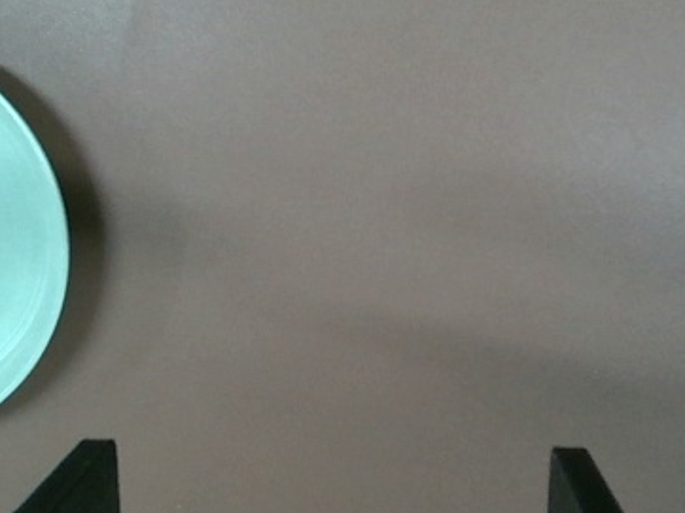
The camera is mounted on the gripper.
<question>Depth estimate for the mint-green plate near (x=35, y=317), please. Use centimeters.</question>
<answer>35.3</answer>
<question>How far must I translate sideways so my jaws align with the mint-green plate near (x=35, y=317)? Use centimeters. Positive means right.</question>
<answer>-15.7</answer>
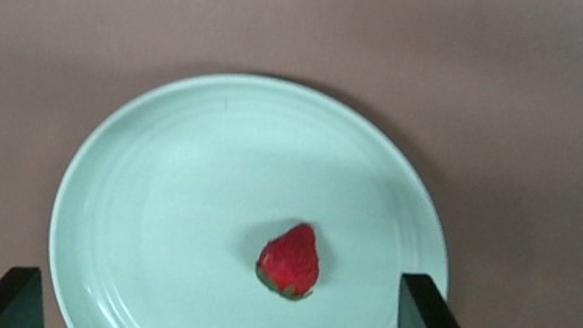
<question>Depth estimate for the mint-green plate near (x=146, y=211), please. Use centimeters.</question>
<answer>32.3</answer>
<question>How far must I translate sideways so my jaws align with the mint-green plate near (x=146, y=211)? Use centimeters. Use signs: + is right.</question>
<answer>-5.0</answer>
